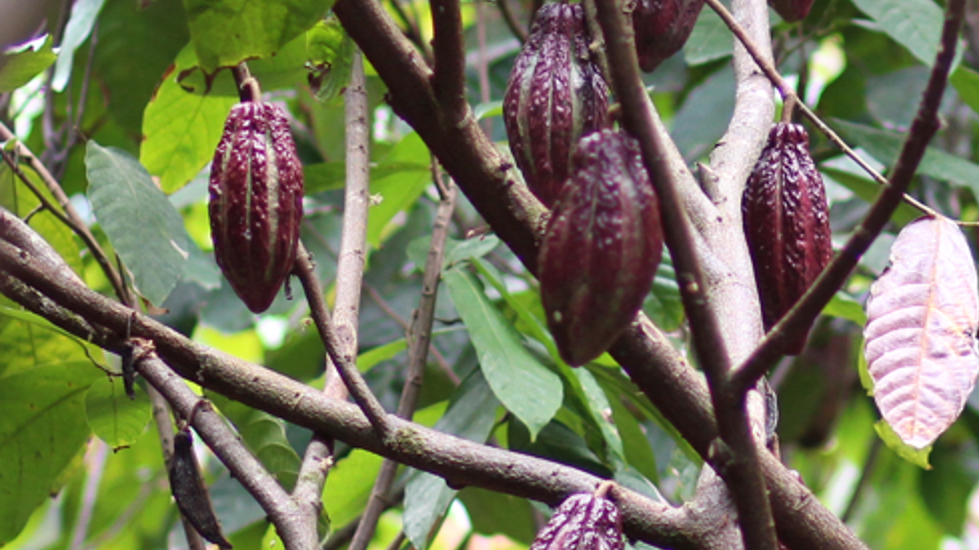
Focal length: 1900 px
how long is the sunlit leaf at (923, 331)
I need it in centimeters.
My estimate is 15.9 centimeters.
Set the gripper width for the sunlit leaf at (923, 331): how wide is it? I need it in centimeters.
About 7.6 centimeters.
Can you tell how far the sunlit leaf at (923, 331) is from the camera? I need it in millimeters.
1311 millimeters.
